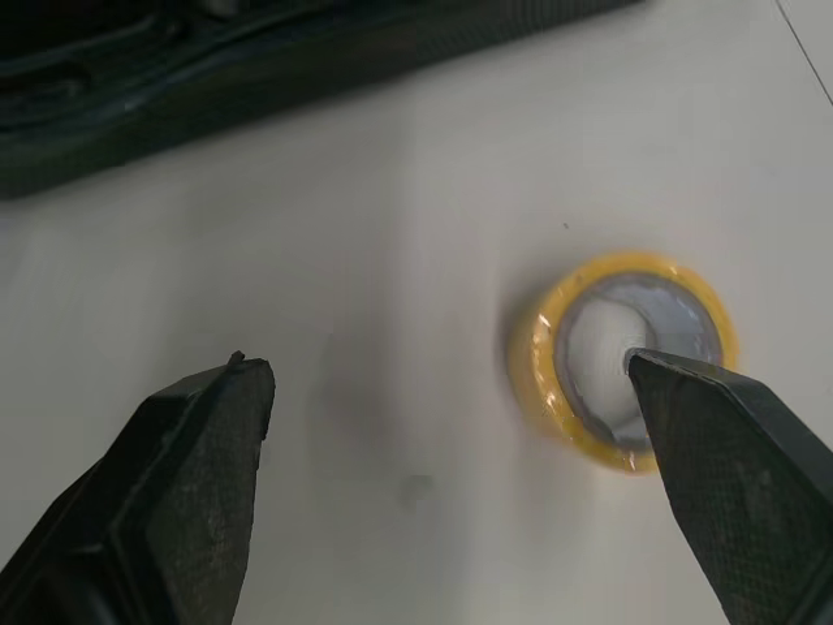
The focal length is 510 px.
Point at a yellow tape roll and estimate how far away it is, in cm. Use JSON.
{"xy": [542, 360], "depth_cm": 11.4}
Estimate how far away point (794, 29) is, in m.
0.160
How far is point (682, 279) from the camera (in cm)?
12.1
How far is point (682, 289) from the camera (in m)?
0.121
